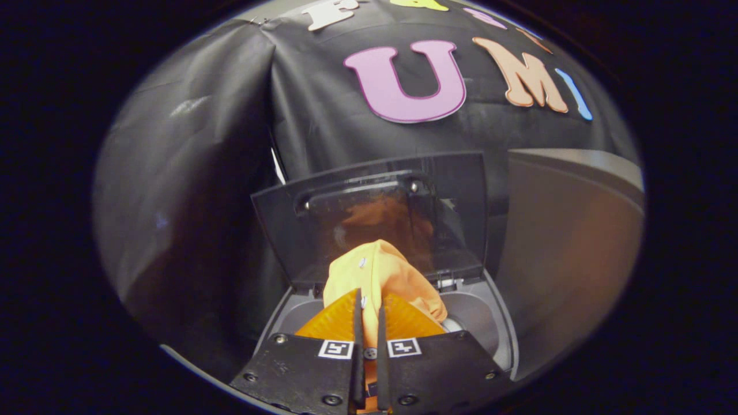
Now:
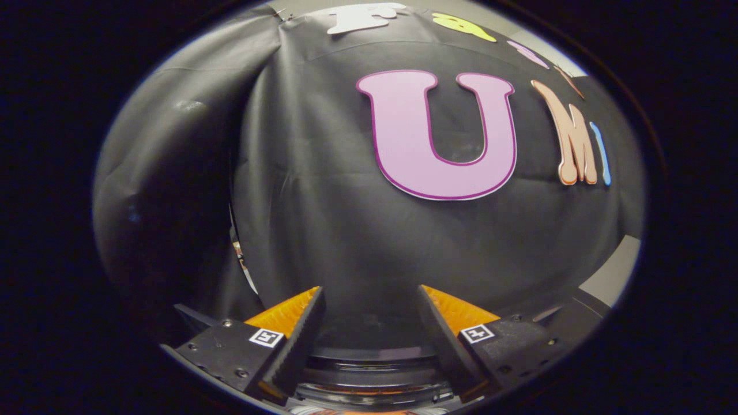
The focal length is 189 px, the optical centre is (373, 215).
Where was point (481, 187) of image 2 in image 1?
[443, 110]
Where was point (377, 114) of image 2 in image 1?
[362, 78]
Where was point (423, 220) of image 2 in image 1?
[407, 137]
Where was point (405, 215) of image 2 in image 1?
[394, 136]
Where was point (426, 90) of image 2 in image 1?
[391, 58]
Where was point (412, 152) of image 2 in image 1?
[389, 96]
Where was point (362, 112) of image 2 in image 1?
[353, 79]
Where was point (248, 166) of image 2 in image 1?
[285, 122]
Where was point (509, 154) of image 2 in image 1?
[460, 87]
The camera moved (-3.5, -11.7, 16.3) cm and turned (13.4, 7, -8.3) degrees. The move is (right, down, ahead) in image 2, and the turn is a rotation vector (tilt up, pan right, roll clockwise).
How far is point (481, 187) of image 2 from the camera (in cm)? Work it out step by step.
Same point in image 1: (443, 110)
Lens distortion: too large to triangulate
Estimated depth ≈ 29.0 cm
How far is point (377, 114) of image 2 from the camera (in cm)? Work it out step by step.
Same point in image 1: (362, 78)
Lens distortion: too large to triangulate
Estimated depth ≈ 29.5 cm
